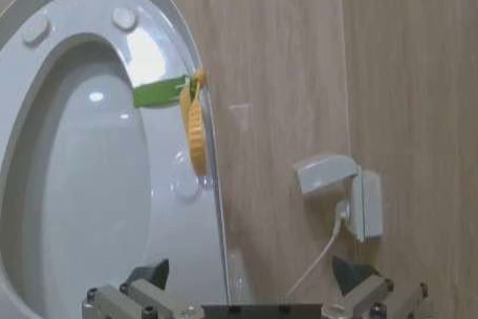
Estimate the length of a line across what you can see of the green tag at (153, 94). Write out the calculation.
True span ≈ 6.7 cm
Edge pixels: (134, 99), (182, 88)
Span in the image = √((182 - 134)² + (99 - 88)²) = 49 px
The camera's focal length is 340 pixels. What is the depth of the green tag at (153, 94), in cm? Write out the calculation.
Distance = focal length × true span / span in the image = 340 × 6.7 / 49 = 46.5 cm
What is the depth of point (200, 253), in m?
0.371
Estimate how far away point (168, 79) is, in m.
0.444
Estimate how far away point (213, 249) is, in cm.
37.0
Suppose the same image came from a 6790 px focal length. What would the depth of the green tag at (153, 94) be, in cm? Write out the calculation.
Distance = focal length × true span / span in the image = 6790 × 6.7 / 49 = 928.4 cm
